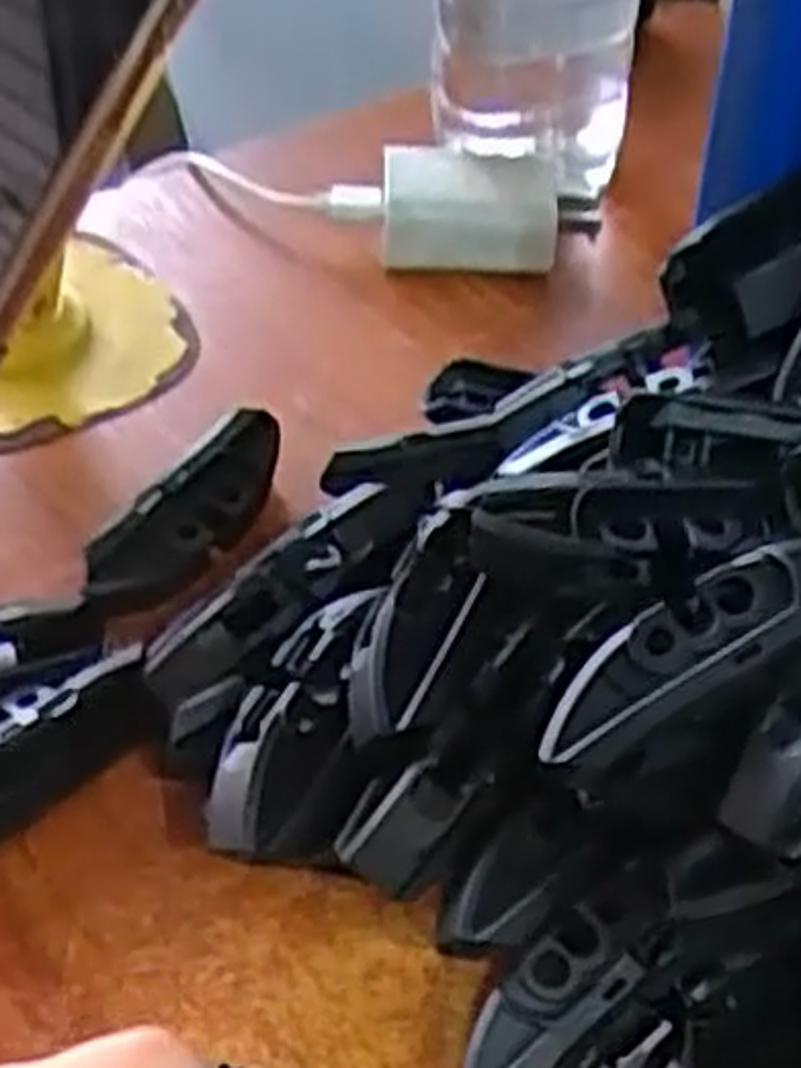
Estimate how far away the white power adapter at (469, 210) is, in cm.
45.2
